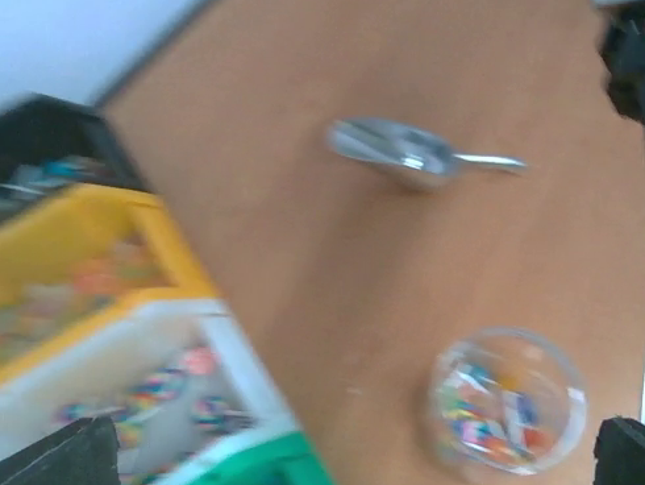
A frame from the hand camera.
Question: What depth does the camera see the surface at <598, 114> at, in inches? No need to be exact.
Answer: 20 in.

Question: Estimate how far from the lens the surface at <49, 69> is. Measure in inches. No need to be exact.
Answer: 21 in.

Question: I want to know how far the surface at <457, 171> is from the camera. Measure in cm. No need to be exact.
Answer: 48 cm.

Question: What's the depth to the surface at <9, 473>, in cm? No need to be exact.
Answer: 7 cm.

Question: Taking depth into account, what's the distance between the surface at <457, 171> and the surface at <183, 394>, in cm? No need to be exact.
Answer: 31 cm.

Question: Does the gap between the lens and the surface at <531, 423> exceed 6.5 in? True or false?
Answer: True.

